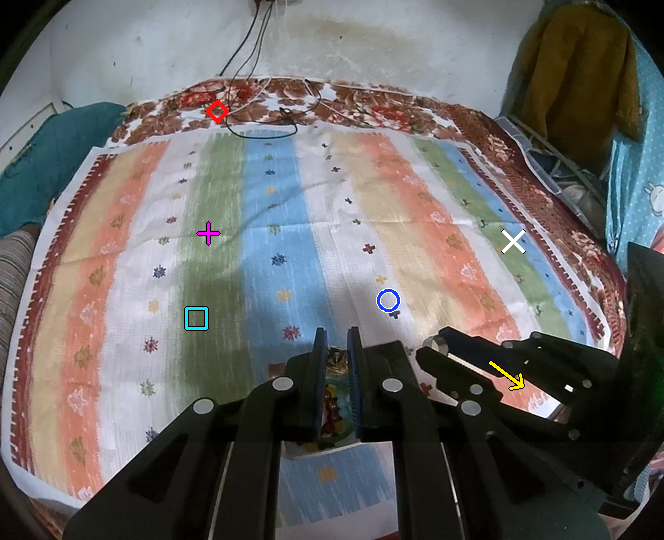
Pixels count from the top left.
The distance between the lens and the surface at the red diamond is 61.9 centimetres.
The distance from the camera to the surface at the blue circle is 35.5 centimetres.
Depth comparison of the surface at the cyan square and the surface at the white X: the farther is the surface at the white X.
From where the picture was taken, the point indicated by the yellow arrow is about 30.0 centimetres away.
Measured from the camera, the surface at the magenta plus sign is 37.1 centimetres away.
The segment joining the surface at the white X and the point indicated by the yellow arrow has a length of 37.4 centimetres.
